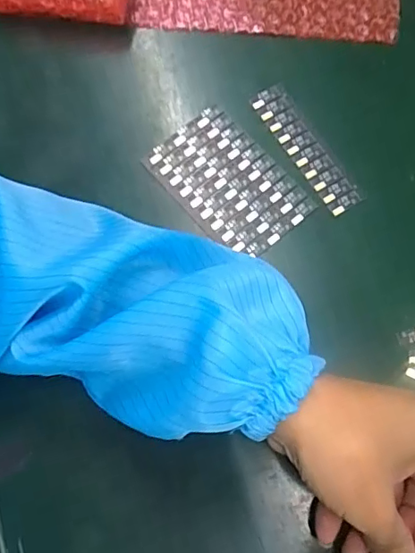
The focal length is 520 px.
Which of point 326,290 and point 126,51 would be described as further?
point 126,51

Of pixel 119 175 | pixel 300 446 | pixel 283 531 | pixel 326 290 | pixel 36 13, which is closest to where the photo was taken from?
pixel 300 446

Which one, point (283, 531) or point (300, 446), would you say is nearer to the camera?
point (300, 446)

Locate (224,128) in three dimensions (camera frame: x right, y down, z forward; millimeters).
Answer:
(13, -96, 355)

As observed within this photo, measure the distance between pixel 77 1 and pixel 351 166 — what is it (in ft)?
0.683

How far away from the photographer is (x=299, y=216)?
1.081 ft

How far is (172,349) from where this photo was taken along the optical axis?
0.227 m

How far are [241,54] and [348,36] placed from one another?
0.075 meters

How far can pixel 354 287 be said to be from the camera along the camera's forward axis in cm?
30.9

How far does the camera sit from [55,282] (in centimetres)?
22.6

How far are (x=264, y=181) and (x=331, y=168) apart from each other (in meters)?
0.044

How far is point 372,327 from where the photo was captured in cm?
30.1

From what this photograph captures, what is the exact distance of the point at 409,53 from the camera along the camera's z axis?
36.3 cm

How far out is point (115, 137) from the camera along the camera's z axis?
0.358 meters

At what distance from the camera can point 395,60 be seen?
14.26 inches

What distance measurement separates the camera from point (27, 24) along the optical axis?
16.03 inches

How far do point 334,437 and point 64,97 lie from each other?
0.290 meters

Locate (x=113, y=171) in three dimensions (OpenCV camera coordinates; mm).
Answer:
(-59, -65, 349)

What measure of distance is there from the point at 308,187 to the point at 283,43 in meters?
0.108

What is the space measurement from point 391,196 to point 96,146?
0.192 meters

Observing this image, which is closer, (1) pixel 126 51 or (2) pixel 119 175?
(2) pixel 119 175

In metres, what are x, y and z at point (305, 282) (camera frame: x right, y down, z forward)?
(0.059, 0.004, 0.311)

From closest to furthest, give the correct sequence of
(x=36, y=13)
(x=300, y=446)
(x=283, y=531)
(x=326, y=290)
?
(x=300, y=446)
(x=283, y=531)
(x=326, y=290)
(x=36, y=13)
